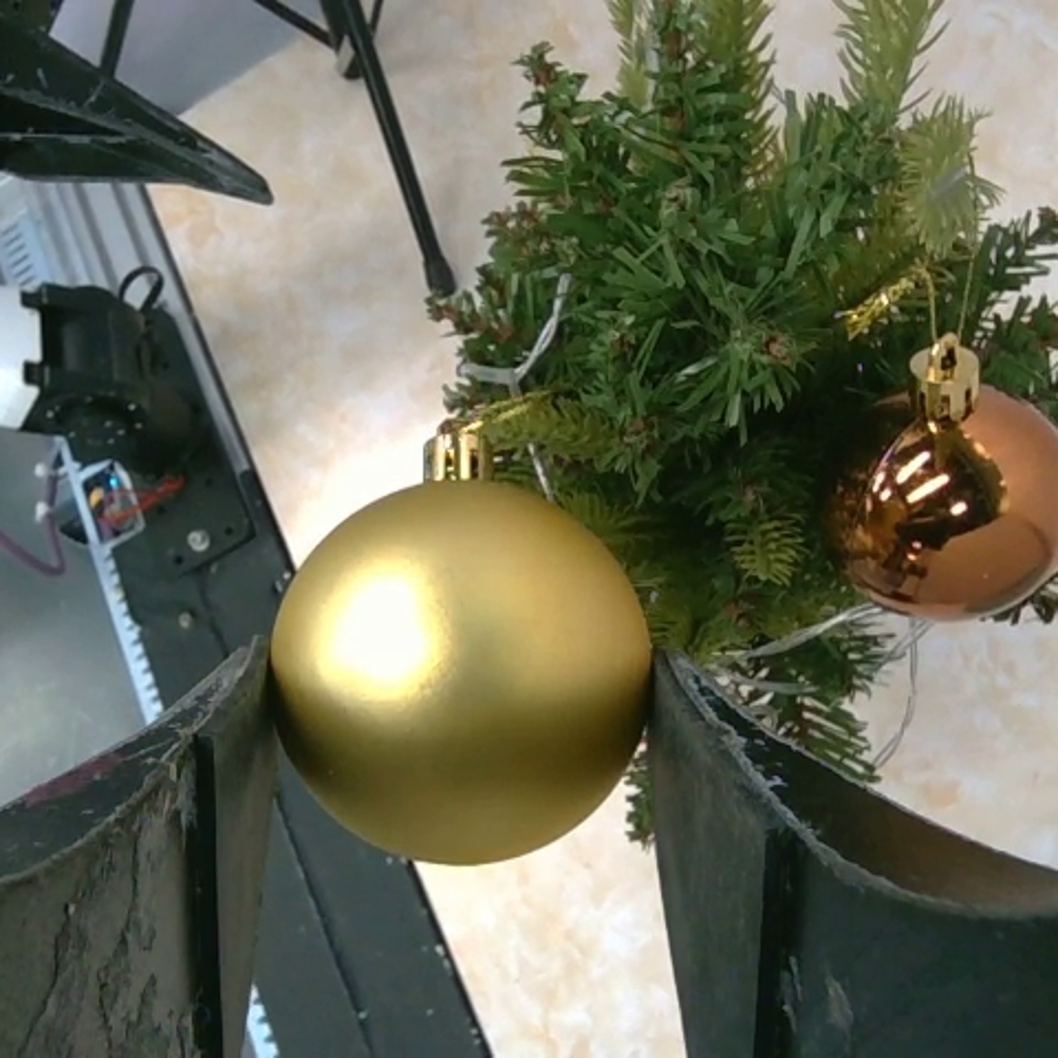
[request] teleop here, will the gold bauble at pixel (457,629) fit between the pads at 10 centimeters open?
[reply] Yes
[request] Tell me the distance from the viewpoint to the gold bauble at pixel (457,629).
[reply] 4.8 inches
